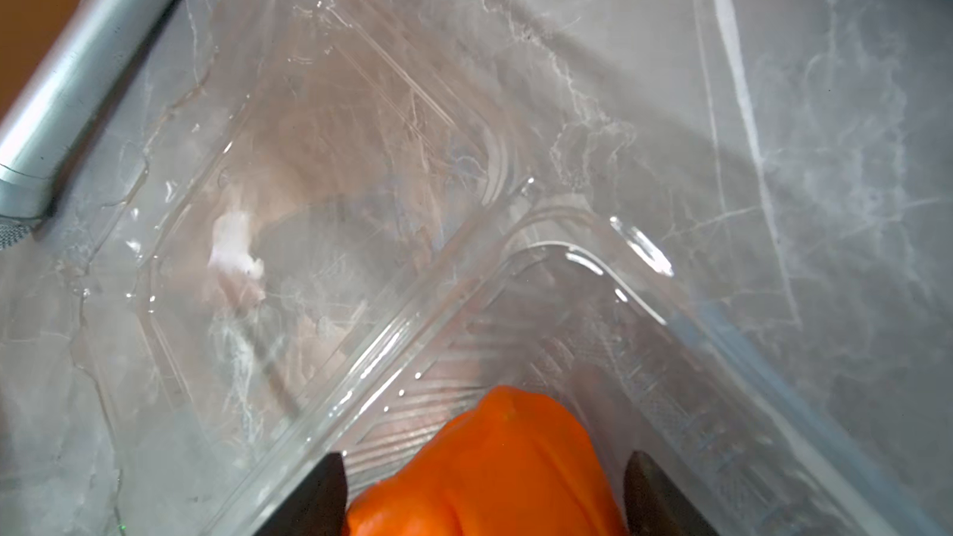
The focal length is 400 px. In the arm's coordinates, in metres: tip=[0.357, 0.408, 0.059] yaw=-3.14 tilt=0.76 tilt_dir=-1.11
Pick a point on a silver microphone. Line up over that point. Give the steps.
Silver microphone: at (69, 83)
Going straight down, the gripper lands at: (489, 476)
Gap right in the picture ≈ -0.293 m
Gap up in the picture ≈ 0.173 m
Picture right, in the arm's axes = (cos(yaw), sin(yaw)) = (cos(-3.14), sin(-3.14)) = (-1.000, -0.002)
Picture up, in the arm's axes = (-sin(yaw), cos(yaw)) = (0.002, -1.000)
Move = gap right × picture right + gap up × picture up = -0.293 × (-1.000, -0.002) + 0.173 × (0.002, -1.000) = (0.293, -0.172) m
Target = tip + move = (0.357, 0.408) + (0.293, -0.172) = (0.650, 0.236) m
Distance to move = √(0.293² + (-0.172)²) = 0.340 m
Already lined up (within 0.02 m)? 0.340 ≥ 0.02, so no
